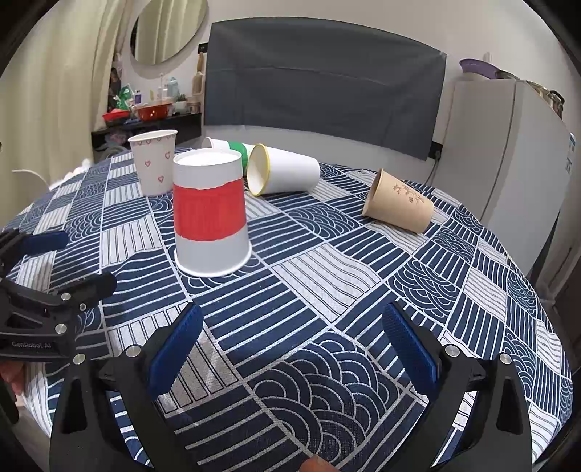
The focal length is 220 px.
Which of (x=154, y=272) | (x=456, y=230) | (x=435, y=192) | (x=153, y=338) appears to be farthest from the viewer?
(x=435, y=192)

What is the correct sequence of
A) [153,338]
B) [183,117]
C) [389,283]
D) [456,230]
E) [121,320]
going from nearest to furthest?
[153,338]
[121,320]
[389,283]
[456,230]
[183,117]

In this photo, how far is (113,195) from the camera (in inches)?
10.76

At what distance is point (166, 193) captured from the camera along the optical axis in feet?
0.947

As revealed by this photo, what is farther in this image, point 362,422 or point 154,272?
point 154,272

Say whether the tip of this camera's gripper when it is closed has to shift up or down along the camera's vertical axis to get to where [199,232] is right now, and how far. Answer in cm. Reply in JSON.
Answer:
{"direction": "up", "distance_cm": 4.4}

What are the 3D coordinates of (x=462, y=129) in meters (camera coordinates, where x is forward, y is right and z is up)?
(0.652, 0.748, 0.485)

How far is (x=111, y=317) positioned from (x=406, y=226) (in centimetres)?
33.0

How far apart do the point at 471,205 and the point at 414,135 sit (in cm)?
44.1

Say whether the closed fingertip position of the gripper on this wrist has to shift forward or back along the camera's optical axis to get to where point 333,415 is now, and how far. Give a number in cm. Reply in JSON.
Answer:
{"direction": "back", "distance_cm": 3.4}

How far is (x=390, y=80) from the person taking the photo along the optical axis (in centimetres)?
72.4

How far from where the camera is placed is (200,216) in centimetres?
14.8

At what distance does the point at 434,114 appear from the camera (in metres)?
0.759

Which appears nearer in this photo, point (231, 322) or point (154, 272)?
point (231, 322)

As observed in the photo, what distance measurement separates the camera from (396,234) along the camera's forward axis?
0.879 feet

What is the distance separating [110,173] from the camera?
353 mm

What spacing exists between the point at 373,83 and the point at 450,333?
1015mm

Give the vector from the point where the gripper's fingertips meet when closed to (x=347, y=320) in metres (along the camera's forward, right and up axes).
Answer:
(0.024, 0.041, -0.021)

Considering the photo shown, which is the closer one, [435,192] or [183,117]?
[435,192]

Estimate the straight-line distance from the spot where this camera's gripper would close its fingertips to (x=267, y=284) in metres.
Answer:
0.050

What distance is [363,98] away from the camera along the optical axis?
803mm

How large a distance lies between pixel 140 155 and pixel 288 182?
0.689 feet

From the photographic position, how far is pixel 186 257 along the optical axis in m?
0.167

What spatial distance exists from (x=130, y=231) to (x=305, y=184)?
23.9 cm

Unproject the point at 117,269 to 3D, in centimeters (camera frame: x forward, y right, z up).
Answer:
(15.9, -15.6, -2.5)

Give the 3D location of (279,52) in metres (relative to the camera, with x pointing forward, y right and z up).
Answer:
(0.739, -0.047, 0.856)

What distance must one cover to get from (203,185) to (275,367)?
0.124 metres
